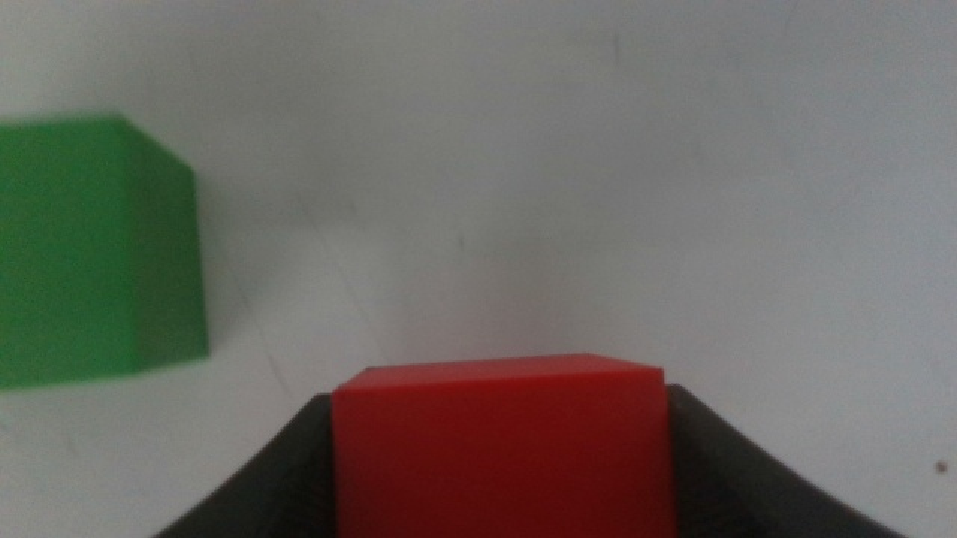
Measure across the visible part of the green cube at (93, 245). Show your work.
Real size ≈ 4.9 cm
Edges: (83, 118), (104, 375)
Size in pixels = √((104 - 83)² + (375 - 118)²) = 258 px
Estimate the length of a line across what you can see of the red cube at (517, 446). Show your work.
Real size ≈ 5.2 cm
Edges: (335, 446), (669, 446)
Size in pixels = 669 - 335 = 334 px
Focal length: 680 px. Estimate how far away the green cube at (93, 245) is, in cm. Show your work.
Distance = focal length · real size / size in pixels = 680 · 4.9 / 258 = 12.9 cm
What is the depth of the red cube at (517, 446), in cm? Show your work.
Distance = focal length · real size / size in pixels = 680 · 5.2 / 334 = 10.6 cm
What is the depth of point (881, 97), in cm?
20.6
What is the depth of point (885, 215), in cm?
20.2
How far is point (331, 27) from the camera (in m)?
0.19
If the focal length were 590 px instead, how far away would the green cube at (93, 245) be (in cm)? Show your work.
Distance = focal length · real size / size in pixels = 590 · 4.9 / 258 = 11.2 cm
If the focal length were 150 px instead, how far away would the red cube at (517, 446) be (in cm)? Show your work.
Distance = focal length · real size / size in pixels = 150 · 5.2 / 334 = 2.3 cm
